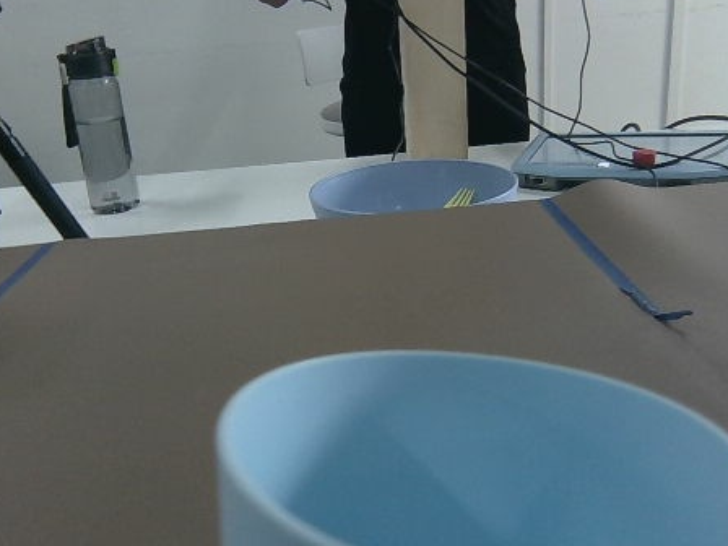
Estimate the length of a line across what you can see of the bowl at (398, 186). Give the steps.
Actual size ≈ 19.7 cm
Edges: (309, 194), (514, 176)
Size in pixels = √((514 − 309)² + (194 − 176)²) = 206 px
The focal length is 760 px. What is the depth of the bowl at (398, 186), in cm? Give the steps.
Distance from the camera = focal length × actual size / size in pixels = 760 × 19.7 / 206 = 72.7 cm
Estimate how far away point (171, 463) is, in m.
0.31
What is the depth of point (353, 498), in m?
0.17
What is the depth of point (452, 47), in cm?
114.2
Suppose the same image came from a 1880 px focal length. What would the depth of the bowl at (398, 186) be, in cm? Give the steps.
Distance from the camera = focal length × actual size / size in pixels = 1880 × 19.7 / 206 = 179.8 cm
